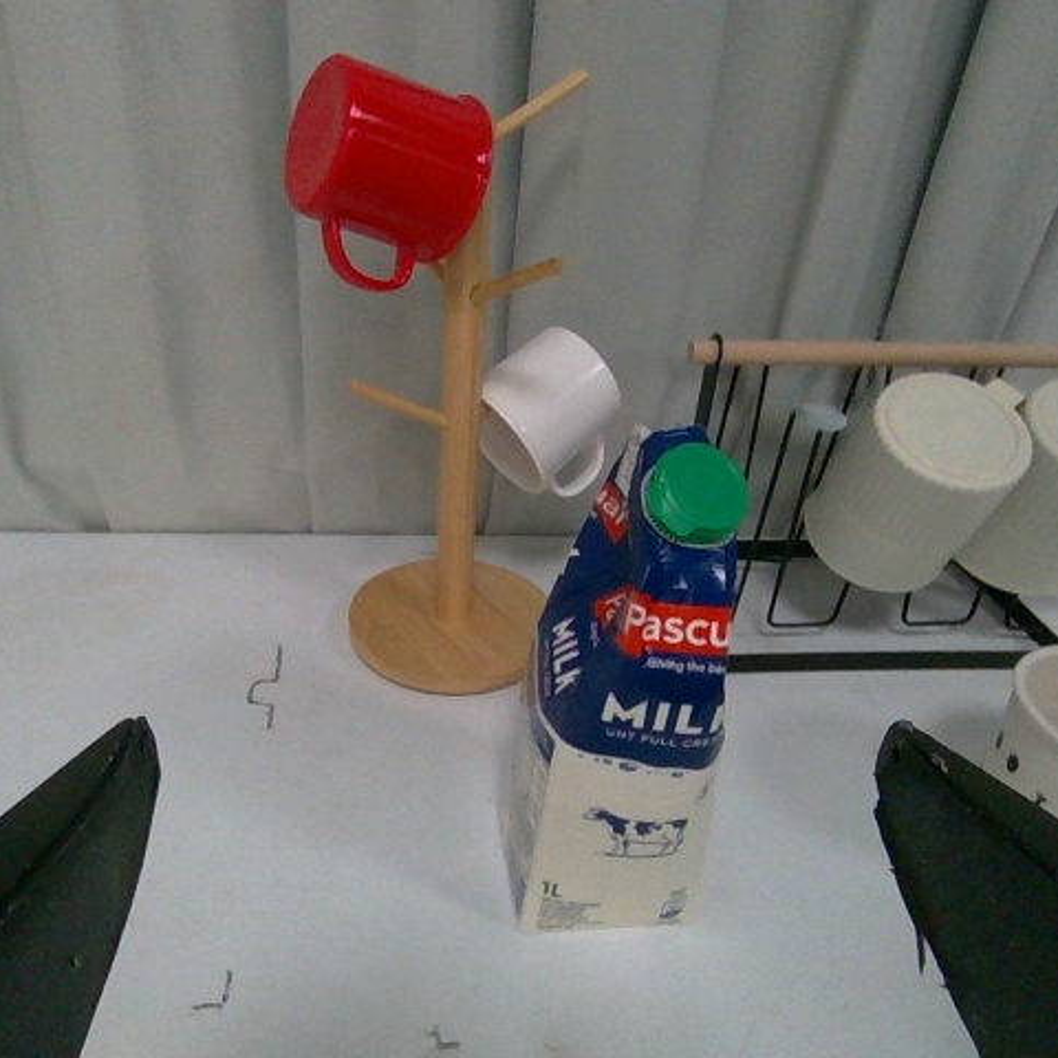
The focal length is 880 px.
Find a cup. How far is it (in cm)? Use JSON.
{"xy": [549, 397], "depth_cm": 46.5}
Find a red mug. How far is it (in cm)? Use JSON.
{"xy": [389, 159], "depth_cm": 35.7}
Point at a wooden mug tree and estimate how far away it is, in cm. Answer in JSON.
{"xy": [444, 622], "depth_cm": 52.5}
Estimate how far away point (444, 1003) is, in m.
0.34
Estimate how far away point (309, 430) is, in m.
0.57
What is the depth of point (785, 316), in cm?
53.3
